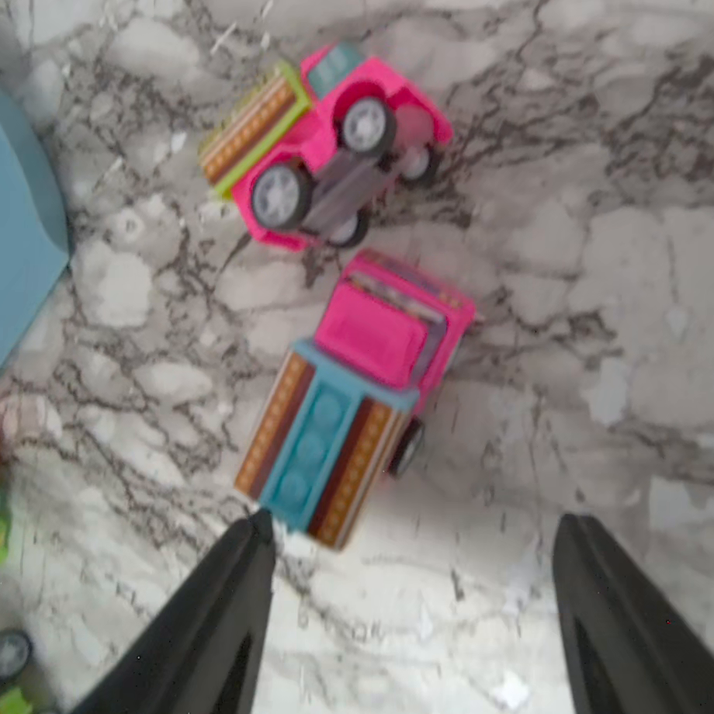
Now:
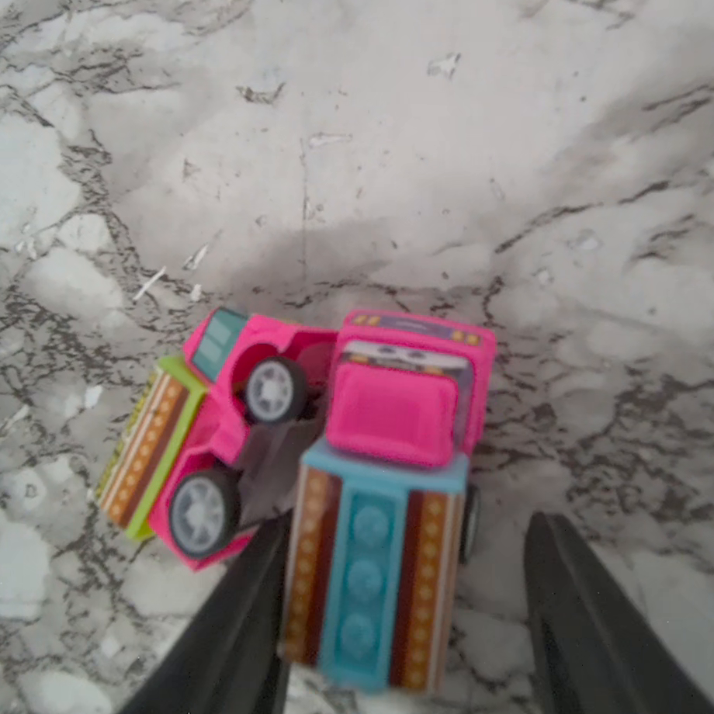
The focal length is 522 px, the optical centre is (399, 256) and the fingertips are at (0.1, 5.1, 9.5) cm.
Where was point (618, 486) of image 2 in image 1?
[653, 157]
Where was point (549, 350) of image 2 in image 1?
[595, 47]
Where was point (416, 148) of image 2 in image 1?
out of view
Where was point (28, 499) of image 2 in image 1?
[128, 233]
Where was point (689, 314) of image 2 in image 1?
out of view
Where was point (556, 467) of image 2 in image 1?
[597, 148]
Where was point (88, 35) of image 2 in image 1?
out of view
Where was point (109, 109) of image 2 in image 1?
out of view
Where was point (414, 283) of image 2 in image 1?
[467, 4]
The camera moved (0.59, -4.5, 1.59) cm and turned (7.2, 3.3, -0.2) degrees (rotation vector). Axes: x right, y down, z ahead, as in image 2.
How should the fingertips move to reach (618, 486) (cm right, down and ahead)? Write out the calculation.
Match in image 1: (653, 157)
Lens distortion: small, but non-square pixels can throw off triangulation
Depth by eye ≈ 9.7 cm
Right of the camera ≈ 4.1 cm
Down from the camera ≈ 4.0 cm
Offset = (right, down, depth) - fingertips = (4.1, 4.0, 9.7) - (0.1, 5.1, 9.5) = (4.0, -1.1, 0.2) cm
Between the fingers? maybe
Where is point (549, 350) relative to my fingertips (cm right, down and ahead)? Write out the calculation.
Match in image 1: (595, 47)
Lens distortion: small, but non-square pixels can throw off triangulation
Depth by eye ≈ 10.4 cm
Right of the camera ≈ 3.0 cm
Down from the camera ≈ 1.7 cm
Offset = (right, down, depth) - fingertips = (3.0, 1.7, 10.4) - (0.1, 5.1, 9.5) = (2.9, -3.4, 0.9) cm
Between the fingers? no
